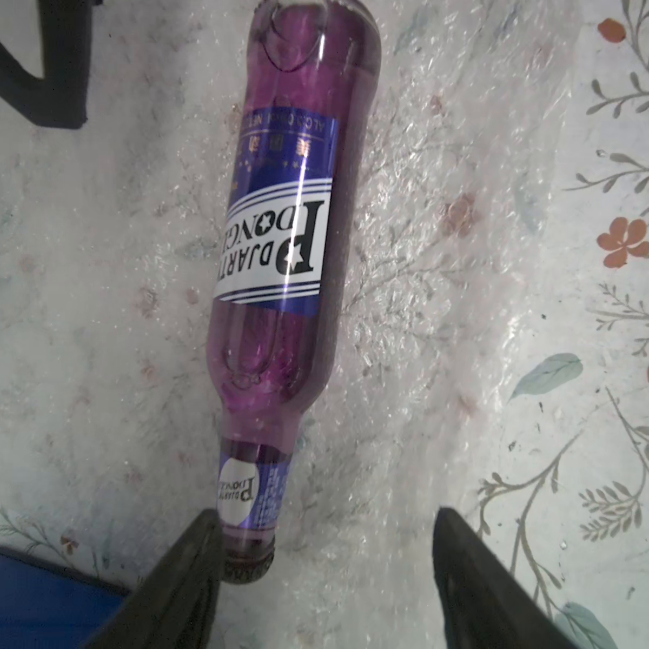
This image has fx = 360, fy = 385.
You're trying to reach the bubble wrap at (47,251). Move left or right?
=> left
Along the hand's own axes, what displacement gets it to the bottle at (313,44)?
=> left 0.007 m, then up 0.112 m, then forward 0.095 m
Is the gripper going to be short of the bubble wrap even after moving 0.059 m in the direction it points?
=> yep
